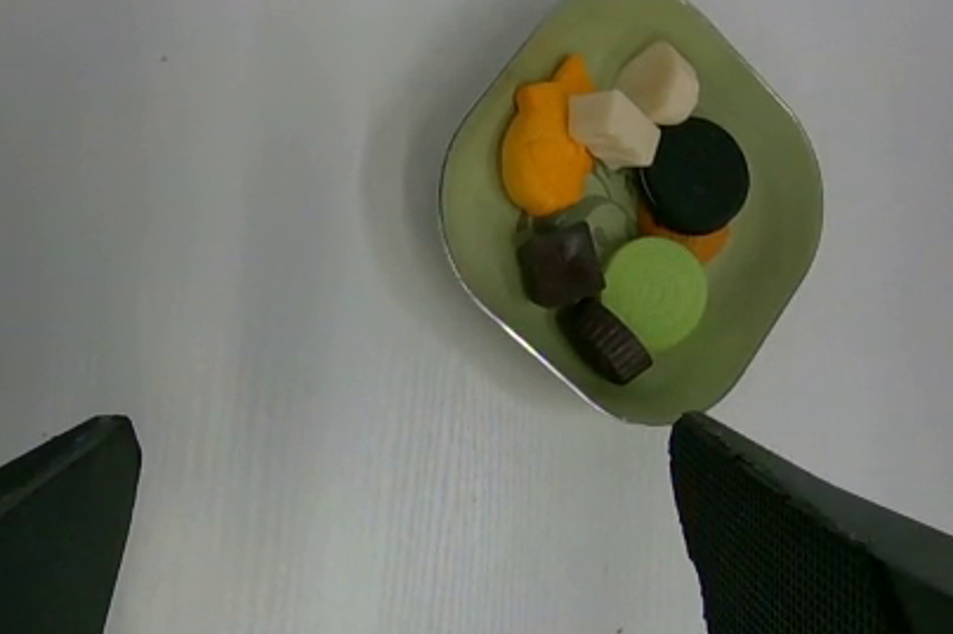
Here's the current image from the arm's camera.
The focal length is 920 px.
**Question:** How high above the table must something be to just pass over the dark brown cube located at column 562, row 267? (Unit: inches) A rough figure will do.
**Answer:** It reaches 1 inch.

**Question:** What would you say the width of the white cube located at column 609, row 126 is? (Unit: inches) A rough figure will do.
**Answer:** 1 inch or so.

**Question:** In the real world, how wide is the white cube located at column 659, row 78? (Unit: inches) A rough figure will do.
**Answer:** About 1 inch across.

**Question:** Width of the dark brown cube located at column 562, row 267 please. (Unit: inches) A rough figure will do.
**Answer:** I'd estimate 1 inch.

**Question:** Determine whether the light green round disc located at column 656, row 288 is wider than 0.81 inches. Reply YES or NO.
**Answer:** YES

